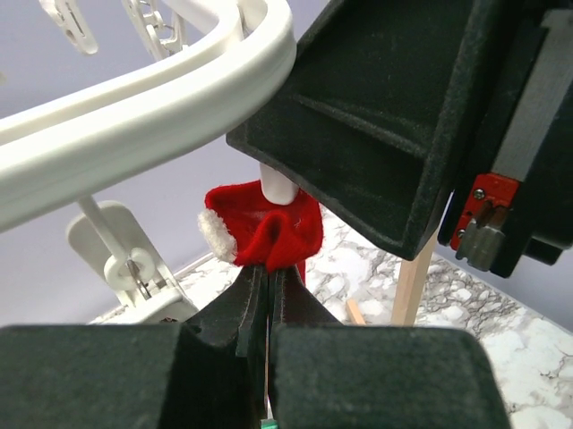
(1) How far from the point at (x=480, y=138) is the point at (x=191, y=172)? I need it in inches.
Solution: 21.9 inches.
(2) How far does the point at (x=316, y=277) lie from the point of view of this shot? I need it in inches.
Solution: 24.5 inches.
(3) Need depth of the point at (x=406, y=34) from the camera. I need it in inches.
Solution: 2.9 inches.
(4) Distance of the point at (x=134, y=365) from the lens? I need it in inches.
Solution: 1.3 inches.
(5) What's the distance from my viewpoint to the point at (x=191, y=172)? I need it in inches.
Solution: 23.0 inches.
